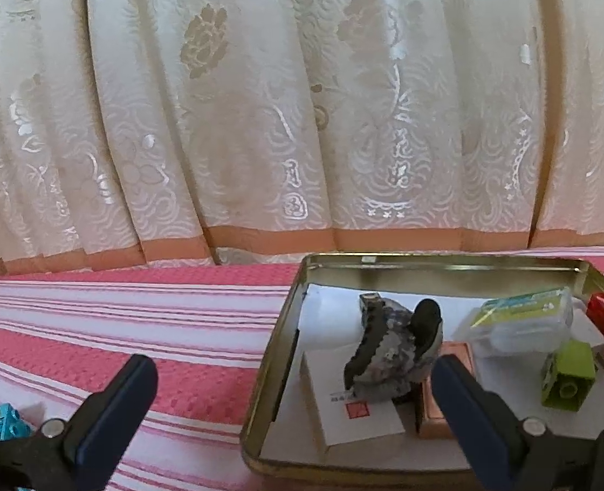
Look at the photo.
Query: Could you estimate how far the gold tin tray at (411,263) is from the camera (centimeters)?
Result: ~28 cm.
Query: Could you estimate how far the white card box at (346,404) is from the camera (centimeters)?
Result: ~16 cm.
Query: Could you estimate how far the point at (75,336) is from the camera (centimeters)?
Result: ~27 cm.
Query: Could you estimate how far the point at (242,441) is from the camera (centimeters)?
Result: ~12 cm.
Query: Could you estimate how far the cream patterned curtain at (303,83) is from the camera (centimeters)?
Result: ~30 cm.
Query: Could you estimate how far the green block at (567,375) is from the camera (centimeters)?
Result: ~14 cm.
